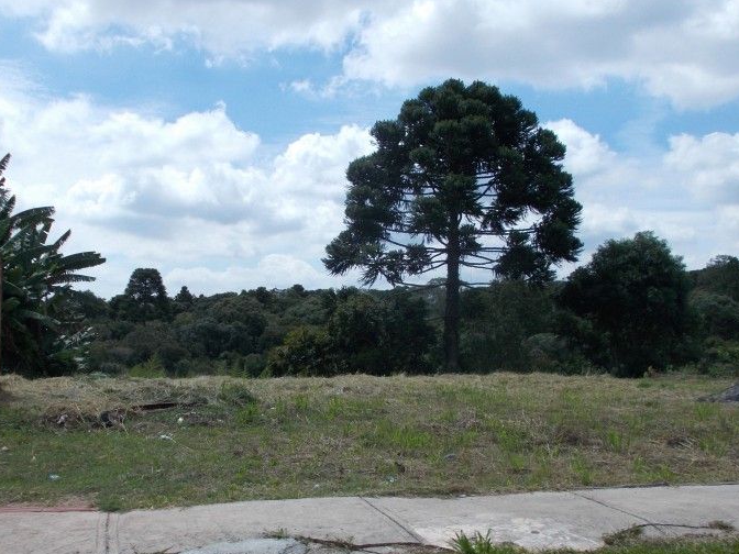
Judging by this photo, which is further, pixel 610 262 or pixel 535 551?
pixel 610 262

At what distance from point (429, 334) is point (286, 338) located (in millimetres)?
6052

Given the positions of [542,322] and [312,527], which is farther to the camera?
[542,322]

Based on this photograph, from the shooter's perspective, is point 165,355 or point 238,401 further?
point 165,355

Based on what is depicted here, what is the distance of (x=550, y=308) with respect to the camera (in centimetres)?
3883

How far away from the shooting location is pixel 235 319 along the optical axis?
5295 cm

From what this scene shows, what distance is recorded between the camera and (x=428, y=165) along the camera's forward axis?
115 ft

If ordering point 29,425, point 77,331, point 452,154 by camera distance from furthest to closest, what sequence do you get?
point 452,154 > point 77,331 > point 29,425

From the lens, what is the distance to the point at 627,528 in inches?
301

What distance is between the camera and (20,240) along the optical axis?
80.9 ft

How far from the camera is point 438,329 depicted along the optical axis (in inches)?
1507

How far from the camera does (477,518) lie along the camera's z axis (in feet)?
25.9

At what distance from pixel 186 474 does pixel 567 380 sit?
13.7 meters

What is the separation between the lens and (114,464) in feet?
32.3

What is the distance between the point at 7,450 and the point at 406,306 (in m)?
27.6

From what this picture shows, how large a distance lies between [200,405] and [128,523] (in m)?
6.52

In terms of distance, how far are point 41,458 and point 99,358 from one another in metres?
20.4

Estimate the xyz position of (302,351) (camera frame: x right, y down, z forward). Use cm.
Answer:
(-270, 302, 3776)

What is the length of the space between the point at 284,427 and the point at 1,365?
1507cm

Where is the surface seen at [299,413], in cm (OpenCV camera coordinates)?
(-102, 200, 1349)

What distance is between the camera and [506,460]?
10538 mm

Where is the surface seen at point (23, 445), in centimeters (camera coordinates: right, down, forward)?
(-426, 207, 1112)

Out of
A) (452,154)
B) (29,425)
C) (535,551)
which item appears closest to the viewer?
(535,551)
